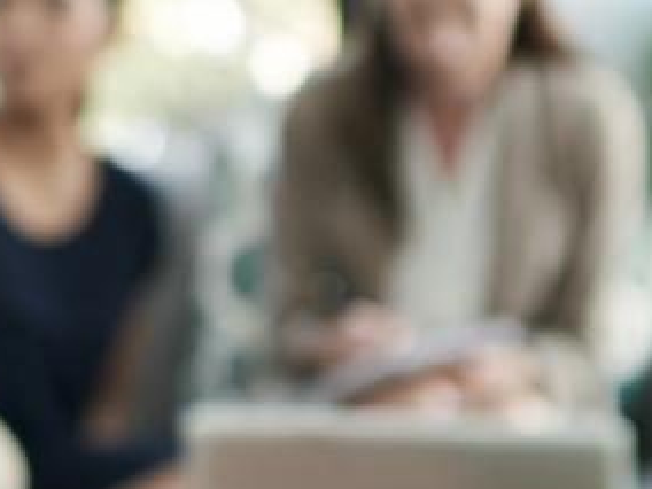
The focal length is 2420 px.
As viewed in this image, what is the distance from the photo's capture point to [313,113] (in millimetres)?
3140

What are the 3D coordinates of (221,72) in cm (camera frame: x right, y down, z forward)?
(-20, -32, 451)

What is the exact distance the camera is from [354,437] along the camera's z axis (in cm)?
201

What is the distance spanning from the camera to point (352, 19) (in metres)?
4.33

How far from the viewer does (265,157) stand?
3.32 meters

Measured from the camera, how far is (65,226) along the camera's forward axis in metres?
3.14

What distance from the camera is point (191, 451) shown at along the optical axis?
2.07 meters

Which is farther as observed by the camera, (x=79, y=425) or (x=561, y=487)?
(x=79, y=425)

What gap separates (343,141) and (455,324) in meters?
0.27

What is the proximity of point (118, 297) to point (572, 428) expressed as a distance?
4.07ft

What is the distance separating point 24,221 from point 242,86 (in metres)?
1.46

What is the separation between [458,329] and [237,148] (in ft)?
1.48

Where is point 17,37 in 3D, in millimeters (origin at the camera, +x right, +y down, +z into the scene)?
(-390, -262, 3036)

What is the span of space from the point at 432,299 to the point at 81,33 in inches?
22.2

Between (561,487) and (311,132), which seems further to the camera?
(311,132)

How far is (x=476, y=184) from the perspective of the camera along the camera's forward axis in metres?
3.11

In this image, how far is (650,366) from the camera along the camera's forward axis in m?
3.46

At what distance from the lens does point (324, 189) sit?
311 centimetres

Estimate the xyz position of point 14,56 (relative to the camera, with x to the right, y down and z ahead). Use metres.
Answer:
(-0.39, -0.24, 3.05)

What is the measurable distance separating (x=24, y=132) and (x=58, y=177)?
8cm
